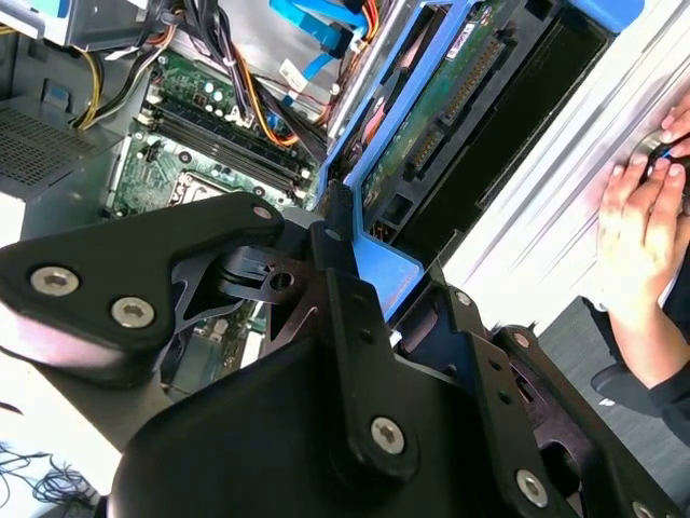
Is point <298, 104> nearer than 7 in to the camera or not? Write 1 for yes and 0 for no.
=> 0
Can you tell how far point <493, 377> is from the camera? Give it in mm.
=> 90
